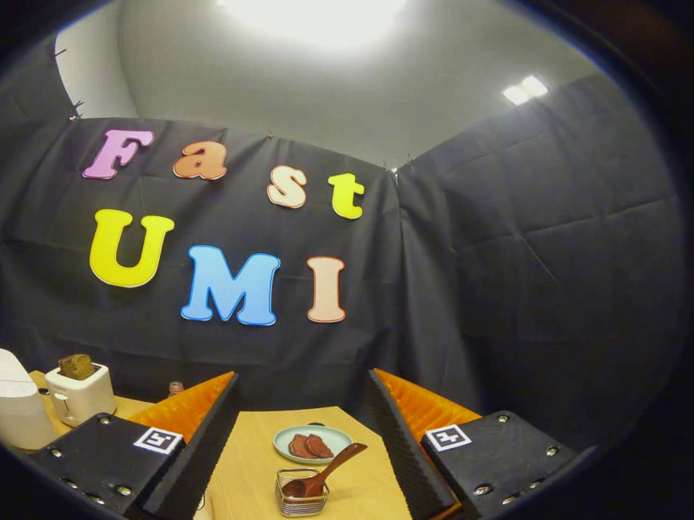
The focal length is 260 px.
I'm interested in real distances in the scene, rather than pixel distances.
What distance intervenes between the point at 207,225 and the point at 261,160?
1.507 feet

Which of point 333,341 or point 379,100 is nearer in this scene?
point 333,341

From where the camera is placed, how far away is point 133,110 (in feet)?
5.076

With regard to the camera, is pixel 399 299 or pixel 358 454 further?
pixel 399 299

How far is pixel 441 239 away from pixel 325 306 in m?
0.598

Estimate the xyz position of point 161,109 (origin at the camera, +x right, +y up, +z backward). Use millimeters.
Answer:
(-1870, 1904, -1740)

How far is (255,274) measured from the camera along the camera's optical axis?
911mm

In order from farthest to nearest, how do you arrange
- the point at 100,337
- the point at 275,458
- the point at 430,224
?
the point at 430,224
the point at 100,337
the point at 275,458

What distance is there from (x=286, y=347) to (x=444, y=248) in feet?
2.584

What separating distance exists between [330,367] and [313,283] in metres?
0.390

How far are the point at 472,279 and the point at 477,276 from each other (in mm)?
28

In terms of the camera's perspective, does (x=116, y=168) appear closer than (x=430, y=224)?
Yes

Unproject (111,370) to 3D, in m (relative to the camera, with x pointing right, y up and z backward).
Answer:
(-0.801, -0.448, -0.523)

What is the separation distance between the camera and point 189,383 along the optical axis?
670 millimetres

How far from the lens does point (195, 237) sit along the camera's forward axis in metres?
0.826

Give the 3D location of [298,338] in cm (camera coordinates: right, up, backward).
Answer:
(-17.6, -33.7, -91.8)

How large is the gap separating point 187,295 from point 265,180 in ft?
2.126

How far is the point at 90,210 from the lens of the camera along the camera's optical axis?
1.895ft

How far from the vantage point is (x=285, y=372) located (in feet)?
2.792

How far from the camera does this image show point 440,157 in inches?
47.23

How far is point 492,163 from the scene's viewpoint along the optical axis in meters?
0.916

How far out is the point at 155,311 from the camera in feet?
2.245

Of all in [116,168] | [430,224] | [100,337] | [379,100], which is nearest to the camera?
[100,337]
